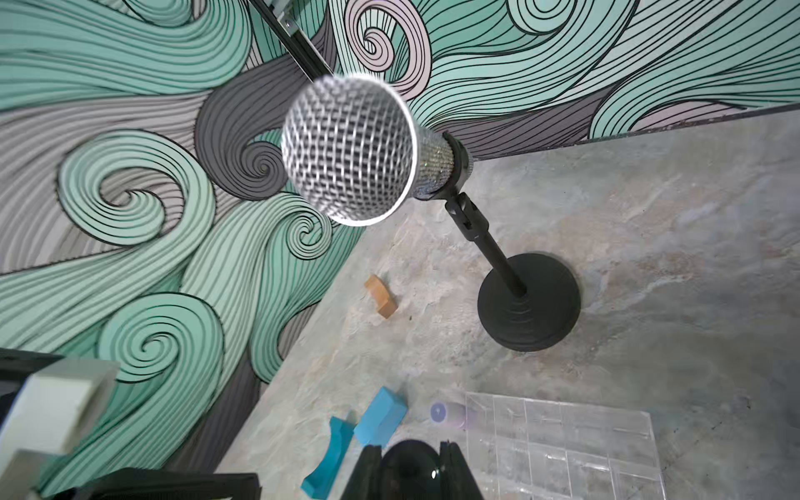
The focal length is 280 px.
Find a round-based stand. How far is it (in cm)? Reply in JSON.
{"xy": [531, 321], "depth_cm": 28.2}
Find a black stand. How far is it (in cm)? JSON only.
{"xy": [529, 296], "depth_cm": 29.5}
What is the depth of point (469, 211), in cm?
20.8
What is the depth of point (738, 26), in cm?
26.4
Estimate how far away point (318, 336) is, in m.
0.485
